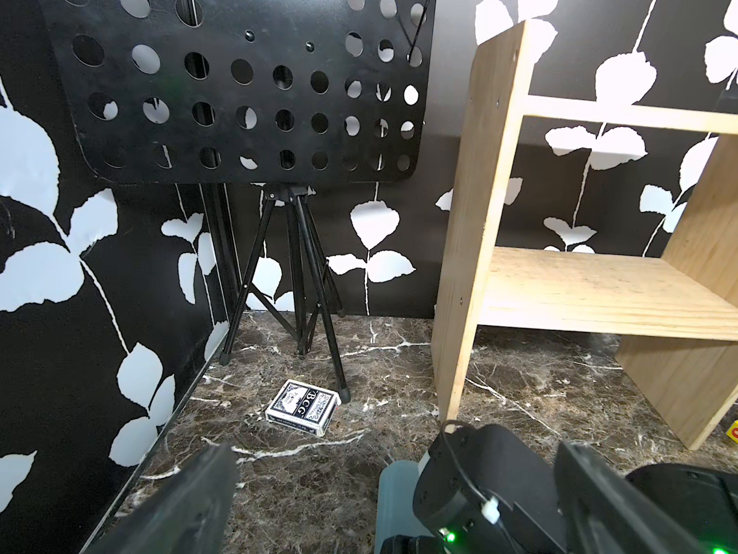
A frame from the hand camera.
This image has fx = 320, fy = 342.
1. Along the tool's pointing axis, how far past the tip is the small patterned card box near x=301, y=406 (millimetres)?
Roughly 293 mm
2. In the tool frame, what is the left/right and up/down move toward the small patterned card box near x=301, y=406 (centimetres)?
Left 15 cm / down 30 cm
